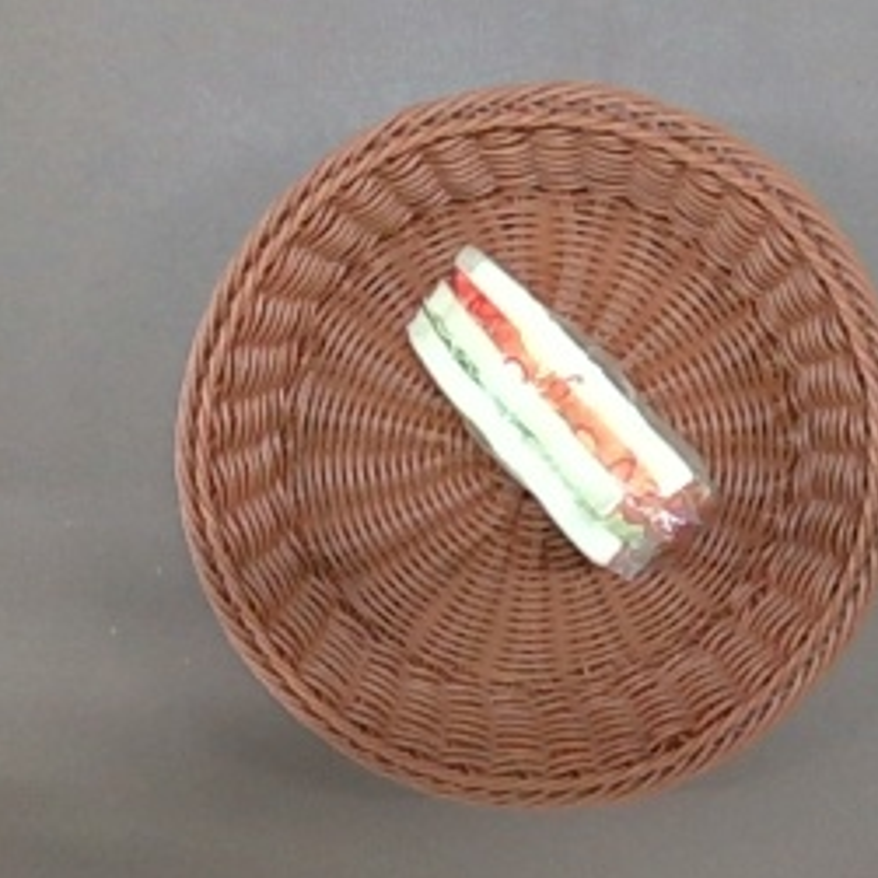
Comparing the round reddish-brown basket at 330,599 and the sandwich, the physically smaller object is the sandwich.
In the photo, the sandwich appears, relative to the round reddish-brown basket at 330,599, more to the right.
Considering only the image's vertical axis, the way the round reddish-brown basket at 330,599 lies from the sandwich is down.
